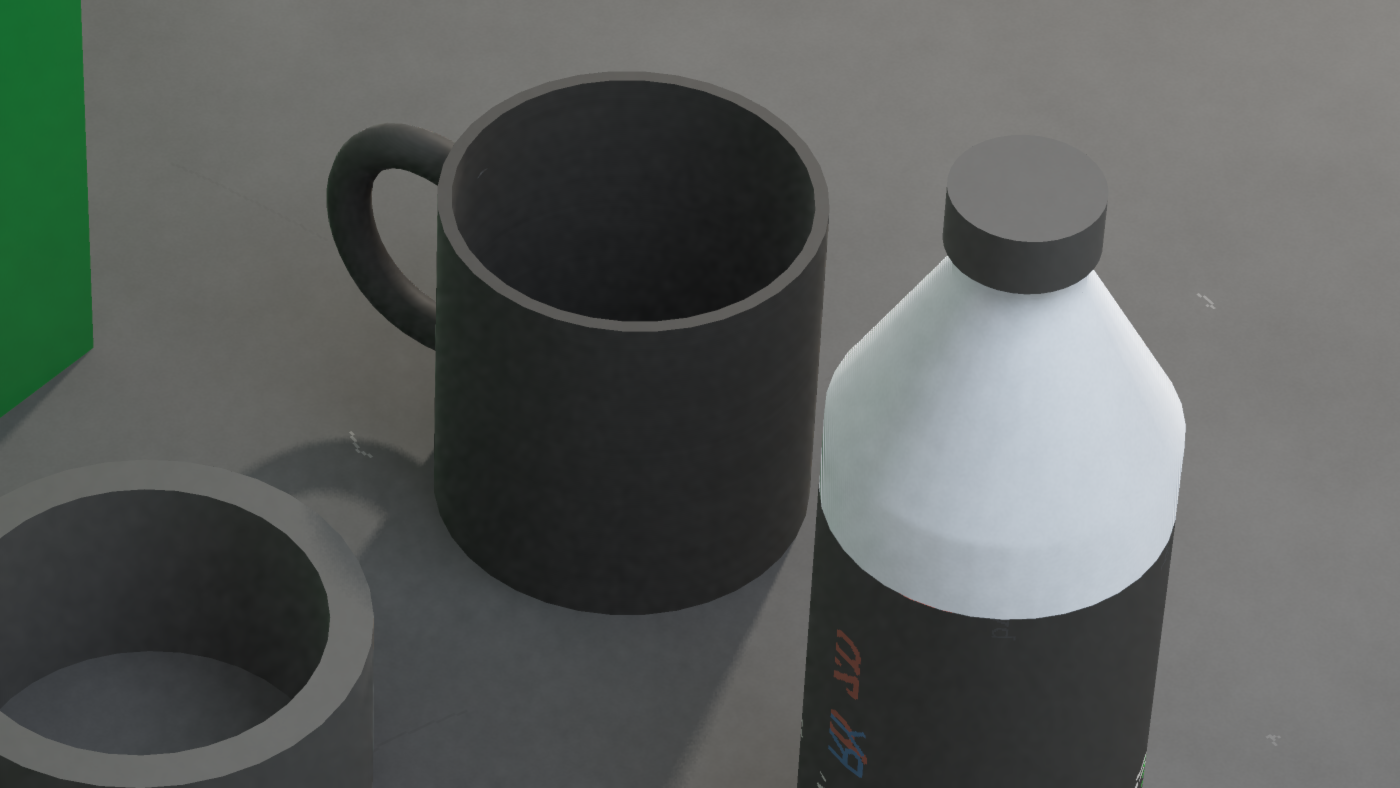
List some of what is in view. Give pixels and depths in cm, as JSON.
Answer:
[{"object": "mug", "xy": [604, 408], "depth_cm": 132.7}]

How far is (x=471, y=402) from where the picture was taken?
1.35 m

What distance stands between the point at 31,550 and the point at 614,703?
12.8cm

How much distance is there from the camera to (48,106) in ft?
4.47

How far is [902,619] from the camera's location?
121.6 centimetres

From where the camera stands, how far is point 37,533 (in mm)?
1319

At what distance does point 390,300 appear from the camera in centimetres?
140.1

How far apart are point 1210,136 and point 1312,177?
0.03m

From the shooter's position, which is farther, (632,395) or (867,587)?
(632,395)

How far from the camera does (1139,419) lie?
120.2 cm

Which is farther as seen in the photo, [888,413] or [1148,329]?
[1148,329]

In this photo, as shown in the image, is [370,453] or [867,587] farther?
[370,453]

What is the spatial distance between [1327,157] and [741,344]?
21.8 cm

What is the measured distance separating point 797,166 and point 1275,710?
0.15 m

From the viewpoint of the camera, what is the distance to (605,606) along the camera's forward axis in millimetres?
1367

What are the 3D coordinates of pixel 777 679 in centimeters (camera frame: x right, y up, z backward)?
(1.6, -6.1, -135.6)

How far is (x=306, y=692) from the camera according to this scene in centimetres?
128.1

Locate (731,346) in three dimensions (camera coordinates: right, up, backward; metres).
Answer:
(0.007, 0.010, -1.322)
